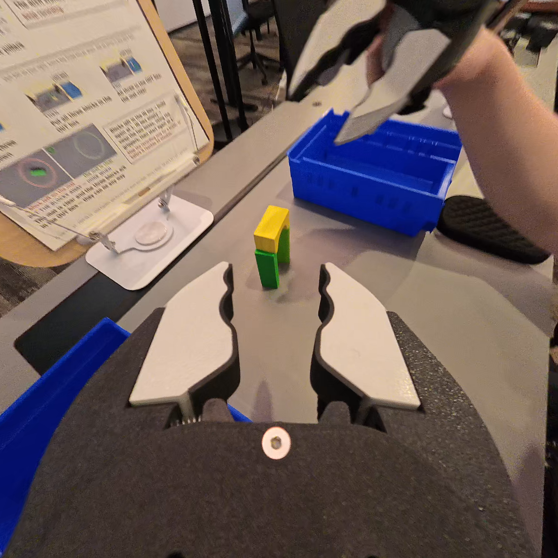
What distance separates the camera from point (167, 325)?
0.083m

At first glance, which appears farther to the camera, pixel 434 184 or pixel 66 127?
pixel 434 184

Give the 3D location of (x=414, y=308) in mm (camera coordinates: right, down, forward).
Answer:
(216, 48, 374)

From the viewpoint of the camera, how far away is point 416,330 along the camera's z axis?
0.355 meters

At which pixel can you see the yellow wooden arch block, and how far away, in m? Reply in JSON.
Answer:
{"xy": [271, 227], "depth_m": 0.317}

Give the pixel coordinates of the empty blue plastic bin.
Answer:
[371,178]

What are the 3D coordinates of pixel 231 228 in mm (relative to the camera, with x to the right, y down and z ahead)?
(-100, -105, 488)

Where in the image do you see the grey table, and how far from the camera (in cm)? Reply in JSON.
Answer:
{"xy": [438, 302], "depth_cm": 37.8}

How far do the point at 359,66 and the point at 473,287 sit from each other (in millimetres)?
1141

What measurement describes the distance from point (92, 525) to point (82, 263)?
0.549 m

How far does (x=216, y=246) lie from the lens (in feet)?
1.521

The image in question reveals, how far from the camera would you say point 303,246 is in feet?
1.488

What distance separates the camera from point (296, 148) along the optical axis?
18.38 inches

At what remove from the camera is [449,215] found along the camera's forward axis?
0.453m

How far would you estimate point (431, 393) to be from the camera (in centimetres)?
6.4

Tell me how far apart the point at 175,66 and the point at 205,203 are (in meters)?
0.236

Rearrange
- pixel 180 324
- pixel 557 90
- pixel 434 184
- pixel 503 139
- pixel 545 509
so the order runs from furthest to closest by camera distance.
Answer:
pixel 557 90, pixel 434 184, pixel 545 509, pixel 503 139, pixel 180 324

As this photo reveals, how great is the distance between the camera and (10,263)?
4.710ft

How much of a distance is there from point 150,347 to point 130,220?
0.533 meters

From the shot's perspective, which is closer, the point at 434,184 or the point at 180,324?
the point at 180,324
